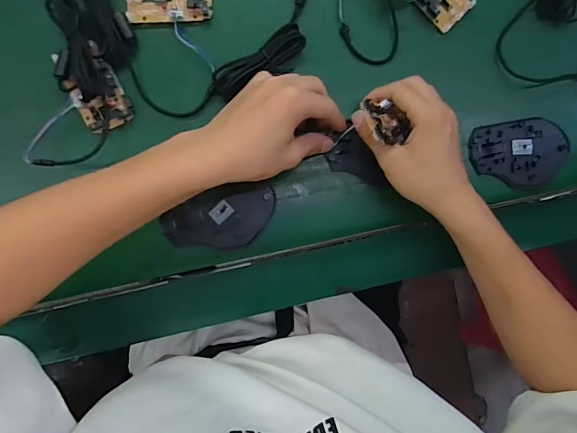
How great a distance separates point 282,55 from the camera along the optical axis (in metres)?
0.407

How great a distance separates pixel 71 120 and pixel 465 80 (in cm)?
39.9

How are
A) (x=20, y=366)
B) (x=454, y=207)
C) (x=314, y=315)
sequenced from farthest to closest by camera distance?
1. (x=314, y=315)
2. (x=454, y=207)
3. (x=20, y=366)

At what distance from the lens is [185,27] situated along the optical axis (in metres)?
0.413

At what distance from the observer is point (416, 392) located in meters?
0.348

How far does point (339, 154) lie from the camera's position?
416mm

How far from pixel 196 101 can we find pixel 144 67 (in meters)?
0.058

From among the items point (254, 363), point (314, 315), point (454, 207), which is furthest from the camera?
point (314, 315)

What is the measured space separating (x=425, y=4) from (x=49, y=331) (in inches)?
19.50

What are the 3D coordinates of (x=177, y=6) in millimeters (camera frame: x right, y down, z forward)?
(-106, -205, 410)

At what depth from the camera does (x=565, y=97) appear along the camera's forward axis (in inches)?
17.26

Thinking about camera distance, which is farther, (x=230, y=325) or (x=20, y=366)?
(x=230, y=325)

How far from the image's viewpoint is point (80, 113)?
1.327 ft

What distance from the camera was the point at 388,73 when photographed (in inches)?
16.58

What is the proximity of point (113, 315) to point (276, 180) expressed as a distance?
20.9 cm

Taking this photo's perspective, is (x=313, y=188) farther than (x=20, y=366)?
Yes

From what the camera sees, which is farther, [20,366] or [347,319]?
[347,319]

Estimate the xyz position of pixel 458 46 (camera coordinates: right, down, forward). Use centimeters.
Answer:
(18.5, -18.4, 43.0)

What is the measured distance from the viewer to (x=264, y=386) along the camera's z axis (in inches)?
13.70

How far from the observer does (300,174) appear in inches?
16.44

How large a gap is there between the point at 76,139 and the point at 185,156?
14.4 cm

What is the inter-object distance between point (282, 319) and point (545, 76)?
0.408 m

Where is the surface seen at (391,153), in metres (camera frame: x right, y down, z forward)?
(0.095, -0.057, 0.367)
